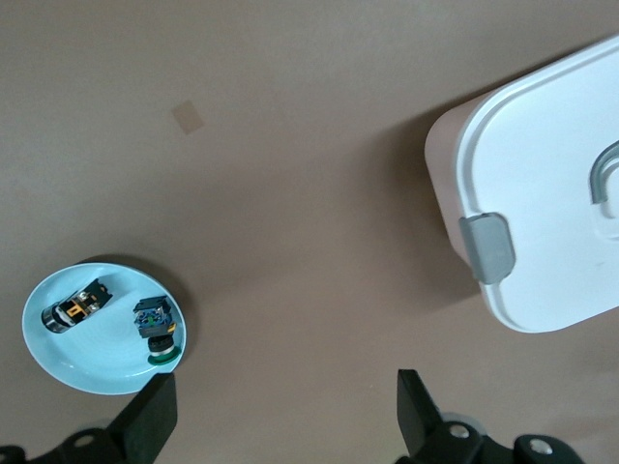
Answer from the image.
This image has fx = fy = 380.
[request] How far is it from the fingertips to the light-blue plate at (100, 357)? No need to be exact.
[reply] 42 centimetres
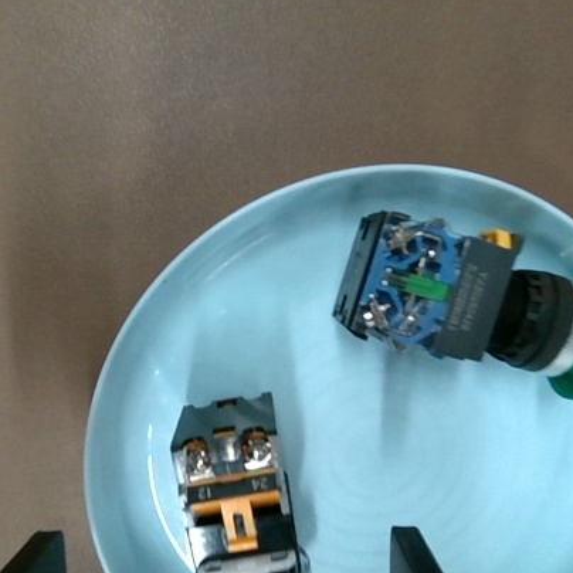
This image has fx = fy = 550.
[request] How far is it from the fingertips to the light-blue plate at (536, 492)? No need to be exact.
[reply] 11 centimetres
